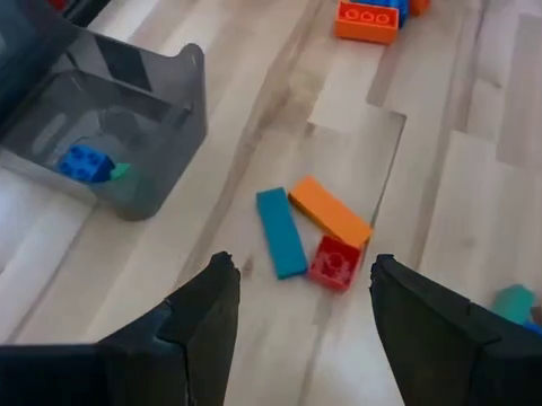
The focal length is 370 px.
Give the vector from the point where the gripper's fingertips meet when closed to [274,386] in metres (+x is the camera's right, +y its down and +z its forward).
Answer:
(-0.008, 0.108, 0.144)

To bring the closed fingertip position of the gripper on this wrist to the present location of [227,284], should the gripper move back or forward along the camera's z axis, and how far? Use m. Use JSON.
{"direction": "back", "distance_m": 0.025}

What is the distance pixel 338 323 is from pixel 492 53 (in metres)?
0.337

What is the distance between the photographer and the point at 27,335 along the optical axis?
0.879 feet

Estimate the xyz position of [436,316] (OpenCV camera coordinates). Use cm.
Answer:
(3.2, 2.2, 6.9)

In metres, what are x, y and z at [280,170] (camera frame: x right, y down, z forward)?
(0.009, -0.029, 0.329)

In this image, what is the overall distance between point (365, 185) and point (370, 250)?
0.060 metres

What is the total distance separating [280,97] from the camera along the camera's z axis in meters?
0.366

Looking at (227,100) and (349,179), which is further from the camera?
(227,100)

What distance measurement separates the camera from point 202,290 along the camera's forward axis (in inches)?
3.14

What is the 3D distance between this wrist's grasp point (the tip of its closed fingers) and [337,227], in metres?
0.186

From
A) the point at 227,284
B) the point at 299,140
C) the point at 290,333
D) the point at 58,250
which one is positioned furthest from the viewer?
the point at 299,140

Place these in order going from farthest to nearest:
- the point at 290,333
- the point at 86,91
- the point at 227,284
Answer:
1. the point at 86,91
2. the point at 290,333
3. the point at 227,284

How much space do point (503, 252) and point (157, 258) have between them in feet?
0.922

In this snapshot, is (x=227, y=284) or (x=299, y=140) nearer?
(x=227, y=284)

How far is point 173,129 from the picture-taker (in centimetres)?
27.0

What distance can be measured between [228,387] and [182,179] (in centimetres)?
17.3

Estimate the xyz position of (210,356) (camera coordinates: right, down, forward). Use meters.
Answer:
(-0.012, 0.031, 0.072)

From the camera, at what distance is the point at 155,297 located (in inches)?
11.03

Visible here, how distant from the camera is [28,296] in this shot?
28.0cm

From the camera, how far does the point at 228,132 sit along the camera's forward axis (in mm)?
347

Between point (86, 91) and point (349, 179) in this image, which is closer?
point (349, 179)

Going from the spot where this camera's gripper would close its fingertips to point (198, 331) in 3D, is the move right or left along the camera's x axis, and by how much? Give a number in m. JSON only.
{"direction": "left", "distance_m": 0.023}

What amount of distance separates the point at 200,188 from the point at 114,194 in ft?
0.271

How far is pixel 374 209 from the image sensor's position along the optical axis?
313 millimetres

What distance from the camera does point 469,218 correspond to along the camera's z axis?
0.309 metres

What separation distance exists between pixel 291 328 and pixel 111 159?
21.8 cm
